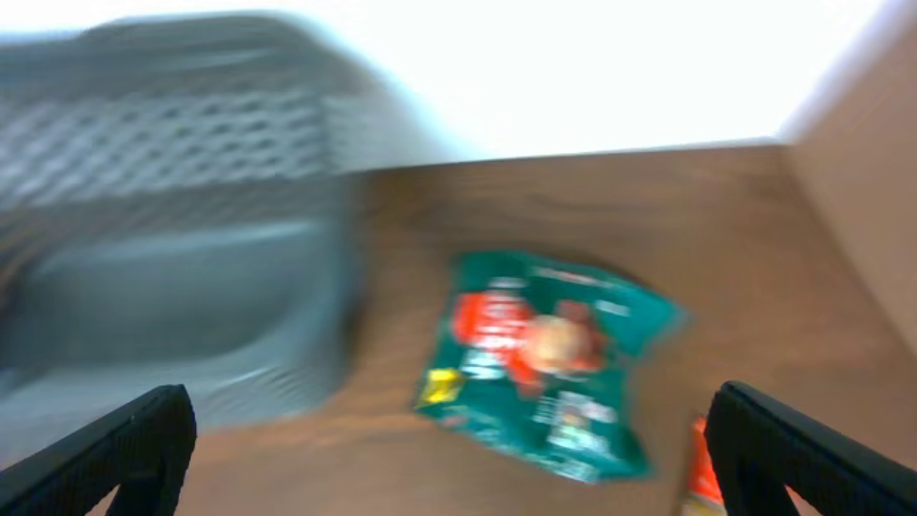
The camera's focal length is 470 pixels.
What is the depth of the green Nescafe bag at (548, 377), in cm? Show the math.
True size ≈ 19.5 cm
Edges: (524, 458), (583, 267)
Size in pixels = √((583 - 524)² + (458 - 267)²) = 200 px
Depth = focal length × true size / size in pixels = 470 × 19.5 / 200 = 45.8 cm
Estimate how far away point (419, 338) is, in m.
0.530
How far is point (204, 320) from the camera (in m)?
0.499
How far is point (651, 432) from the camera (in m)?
0.482
